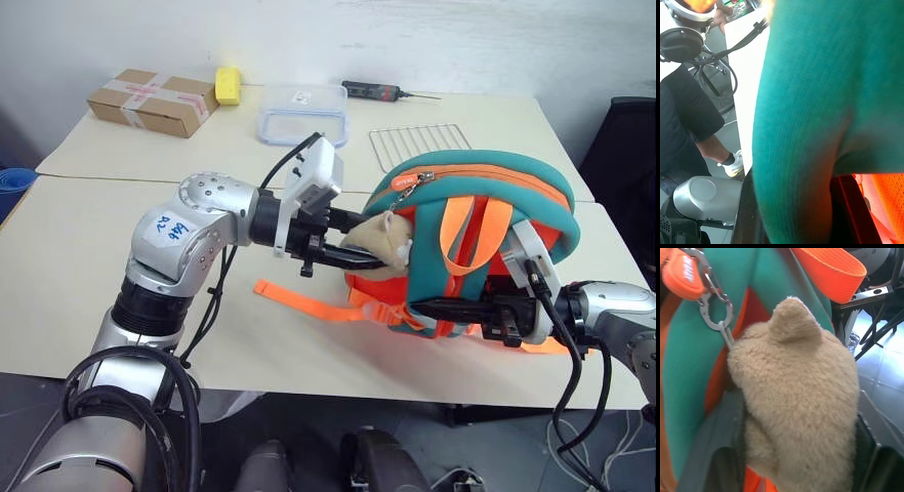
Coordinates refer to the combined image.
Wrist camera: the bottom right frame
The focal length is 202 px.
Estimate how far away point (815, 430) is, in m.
0.064
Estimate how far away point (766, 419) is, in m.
0.070
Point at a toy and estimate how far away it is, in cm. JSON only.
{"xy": [800, 400], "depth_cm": 6.7}
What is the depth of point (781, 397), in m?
0.068
